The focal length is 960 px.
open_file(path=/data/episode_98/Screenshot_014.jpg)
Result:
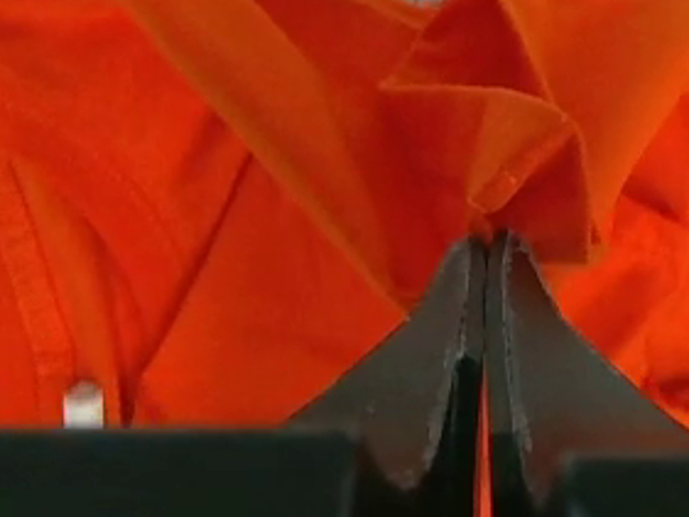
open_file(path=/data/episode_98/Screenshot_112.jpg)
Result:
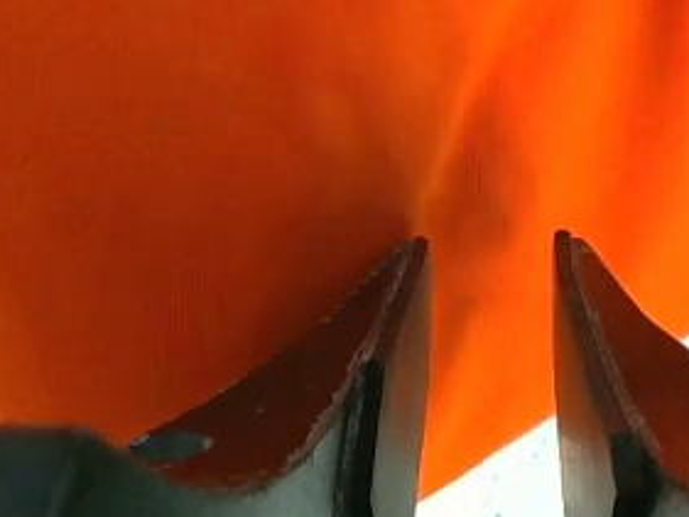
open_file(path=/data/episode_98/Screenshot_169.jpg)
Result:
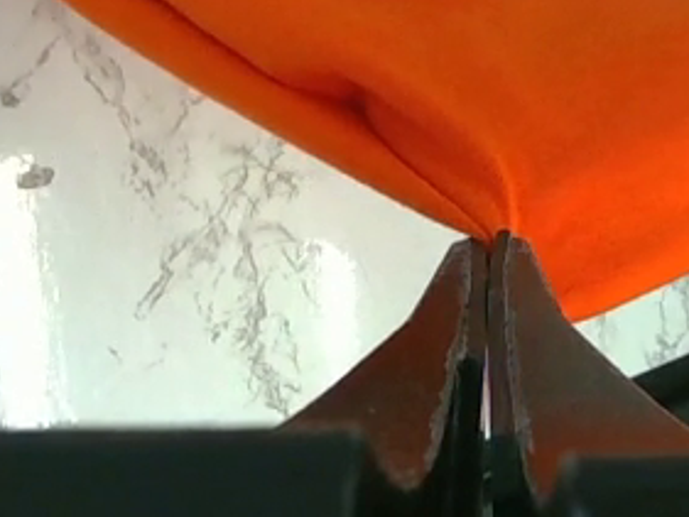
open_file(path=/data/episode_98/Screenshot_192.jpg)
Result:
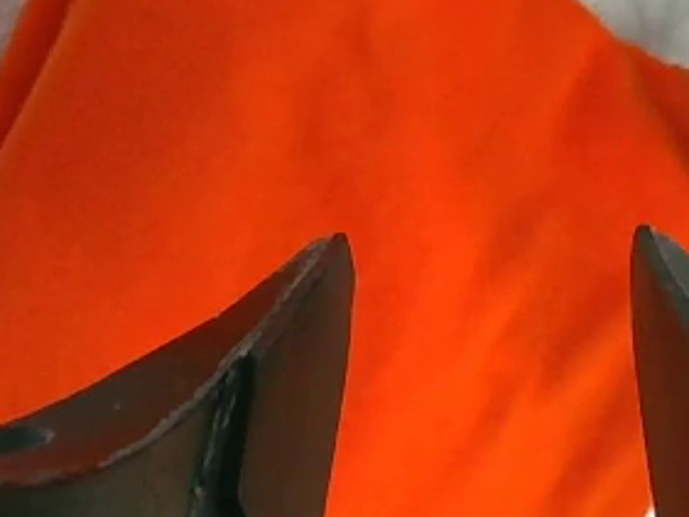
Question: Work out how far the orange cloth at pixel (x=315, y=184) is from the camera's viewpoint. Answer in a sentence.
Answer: The distance from the camera to the orange cloth at pixel (x=315, y=184) comes out to 21.2 centimetres.

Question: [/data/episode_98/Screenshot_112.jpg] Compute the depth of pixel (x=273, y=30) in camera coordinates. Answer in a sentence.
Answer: In camera coordinates, pixel (x=273, y=30) has a depth of 13.8 centimetres.

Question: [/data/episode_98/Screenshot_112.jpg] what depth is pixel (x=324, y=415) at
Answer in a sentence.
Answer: Pixel (x=324, y=415) appears at a camera distance of 8.3 centimetres.

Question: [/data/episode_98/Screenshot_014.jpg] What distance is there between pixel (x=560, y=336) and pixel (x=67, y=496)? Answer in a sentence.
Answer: The straight-line distance between pixel (x=560, y=336) and pixel (x=67, y=496) is 7.2 centimetres.

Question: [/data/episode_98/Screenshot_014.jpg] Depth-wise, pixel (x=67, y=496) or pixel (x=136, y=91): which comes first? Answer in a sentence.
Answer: Out of pixel (x=67, y=496) and pixel (x=136, y=91), closest to the camera is pixel (x=67, y=496).

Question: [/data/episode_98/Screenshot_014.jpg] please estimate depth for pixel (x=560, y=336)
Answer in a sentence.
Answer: The distance from the camera to pixel (x=560, y=336) comes out to 10.0 centimetres.

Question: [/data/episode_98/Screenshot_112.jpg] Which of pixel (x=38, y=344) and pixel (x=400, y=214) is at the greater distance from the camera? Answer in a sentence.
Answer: Between pixel (x=38, y=344) and pixel (x=400, y=214), the greater distance from the camera belongs to pixel (x=400, y=214).

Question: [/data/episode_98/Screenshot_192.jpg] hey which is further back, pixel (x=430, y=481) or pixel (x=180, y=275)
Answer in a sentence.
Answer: Comparing how far pixel (x=430, y=481) and pixel (x=180, y=275) are from the camera, the farther is pixel (x=430, y=481).

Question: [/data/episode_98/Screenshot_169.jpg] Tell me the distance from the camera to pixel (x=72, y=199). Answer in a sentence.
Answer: Pixel (x=72, y=199) appears at a camera distance of 31.3 centimetres.

